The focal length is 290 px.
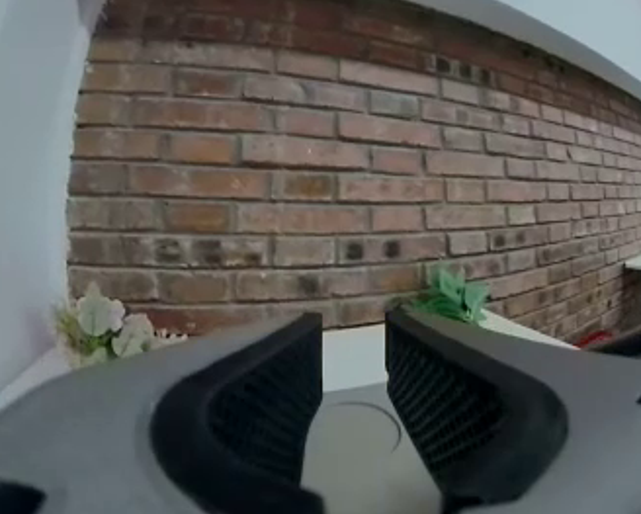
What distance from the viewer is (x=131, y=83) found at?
40.6 centimetres

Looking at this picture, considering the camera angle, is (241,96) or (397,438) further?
(241,96)

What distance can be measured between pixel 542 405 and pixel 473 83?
0.73 metres

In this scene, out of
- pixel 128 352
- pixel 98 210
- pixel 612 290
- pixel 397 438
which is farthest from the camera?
pixel 612 290

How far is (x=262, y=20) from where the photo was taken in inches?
16.92

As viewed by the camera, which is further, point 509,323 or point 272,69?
point 509,323

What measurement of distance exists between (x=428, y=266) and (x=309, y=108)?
397 millimetres

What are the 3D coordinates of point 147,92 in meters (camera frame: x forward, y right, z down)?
(0.416, -0.305, -0.260)

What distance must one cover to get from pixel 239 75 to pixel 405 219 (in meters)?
0.42

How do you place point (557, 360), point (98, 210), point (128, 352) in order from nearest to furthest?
point (557, 360) < point (128, 352) < point (98, 210)

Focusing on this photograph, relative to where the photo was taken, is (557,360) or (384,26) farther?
(384,26)

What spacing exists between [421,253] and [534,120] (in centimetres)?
51.1

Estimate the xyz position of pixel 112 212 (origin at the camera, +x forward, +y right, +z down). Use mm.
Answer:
(441, -345, -56)

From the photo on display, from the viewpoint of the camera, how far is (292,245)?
20.43 inches

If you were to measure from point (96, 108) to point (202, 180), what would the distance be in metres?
0.23

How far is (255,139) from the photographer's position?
1.550 feet

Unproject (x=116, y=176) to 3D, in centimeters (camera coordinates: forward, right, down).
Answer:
(43.2, -34.2, -11.4)

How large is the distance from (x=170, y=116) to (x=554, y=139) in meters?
0.95

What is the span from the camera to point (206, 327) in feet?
1.67

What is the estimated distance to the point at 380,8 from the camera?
0.47 meters

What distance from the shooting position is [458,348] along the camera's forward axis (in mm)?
82

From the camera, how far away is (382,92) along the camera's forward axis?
509mm

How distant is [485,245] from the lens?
624mm
